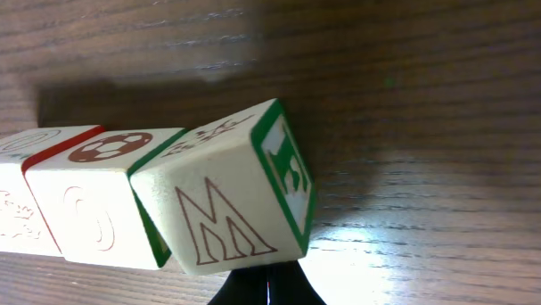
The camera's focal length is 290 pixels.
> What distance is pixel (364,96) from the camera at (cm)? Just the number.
7.3
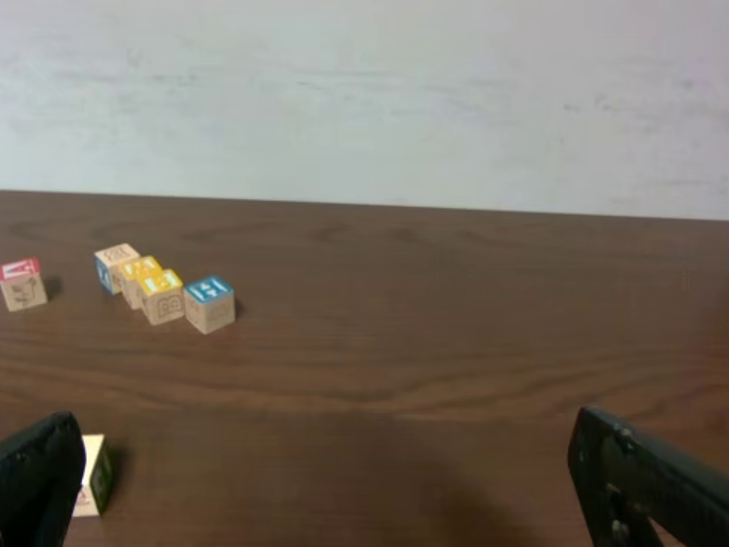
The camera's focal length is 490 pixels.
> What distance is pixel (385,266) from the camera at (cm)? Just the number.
48.4
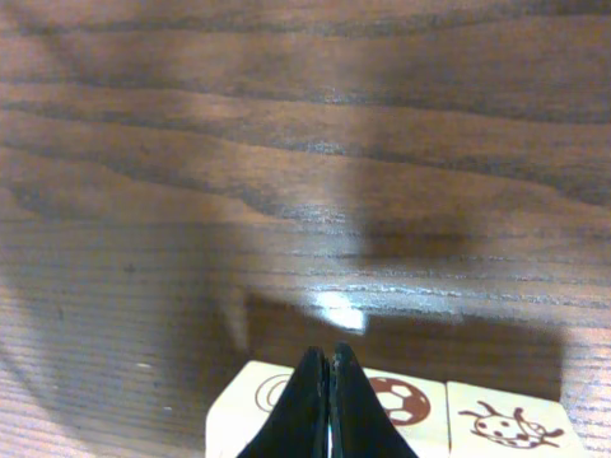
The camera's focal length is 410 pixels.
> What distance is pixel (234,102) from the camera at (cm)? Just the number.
12.3
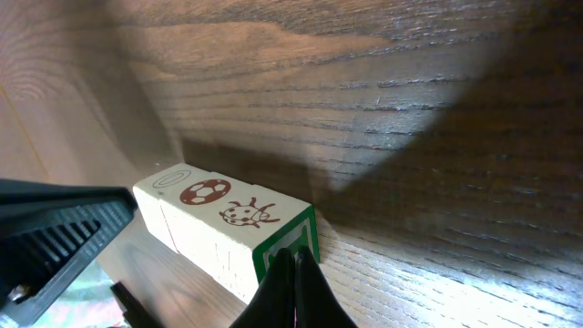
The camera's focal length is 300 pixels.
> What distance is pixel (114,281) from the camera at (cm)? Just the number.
69.7
